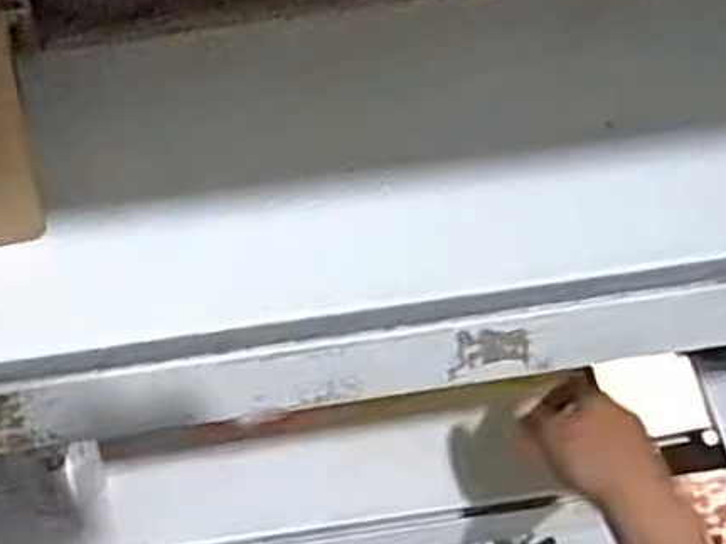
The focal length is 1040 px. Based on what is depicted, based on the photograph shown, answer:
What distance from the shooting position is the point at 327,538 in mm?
725

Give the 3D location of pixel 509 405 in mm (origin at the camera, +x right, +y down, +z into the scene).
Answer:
(95, 92, 754)

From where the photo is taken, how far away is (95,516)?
2.236 feet

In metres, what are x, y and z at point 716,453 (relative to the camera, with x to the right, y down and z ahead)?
(0.228, 0.124, 0.770)

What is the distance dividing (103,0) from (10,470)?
40.9cm

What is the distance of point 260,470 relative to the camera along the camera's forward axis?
720 mm

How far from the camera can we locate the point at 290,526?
71.8 centimetres

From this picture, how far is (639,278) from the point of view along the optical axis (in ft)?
1.27

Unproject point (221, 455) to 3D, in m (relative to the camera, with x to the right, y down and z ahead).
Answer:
(-0.098, 0.127, 0.711)

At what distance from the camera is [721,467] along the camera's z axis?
0.77 m

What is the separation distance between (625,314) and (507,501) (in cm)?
39.4

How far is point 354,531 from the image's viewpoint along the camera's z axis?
72.8 centimetres

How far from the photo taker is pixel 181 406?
32.8 cm

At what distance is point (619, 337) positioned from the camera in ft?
1.22
